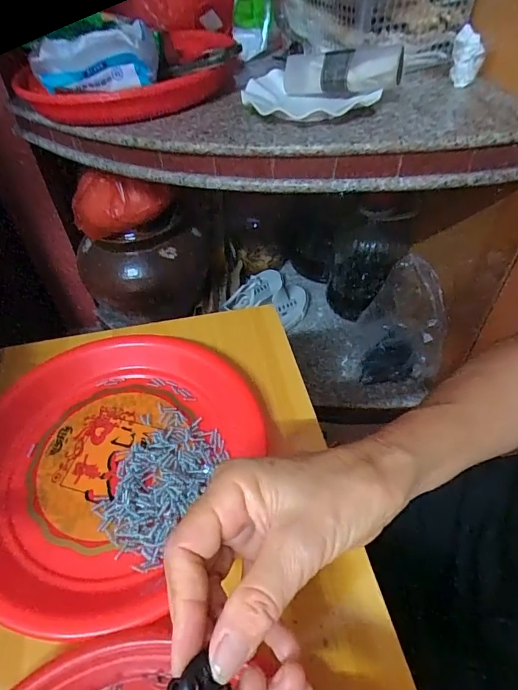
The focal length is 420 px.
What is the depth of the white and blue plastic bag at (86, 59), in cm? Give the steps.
Endpoints: (31, 70), (160, 45)
Actual size: about 17.0 cm
Apparent size = sqrt((160 - 31)^2 + (70 - 45)^2) = 131 px
Depth = focal length * actual size / apparent size = 420 * 17.0 / 131 = 54.5 cm
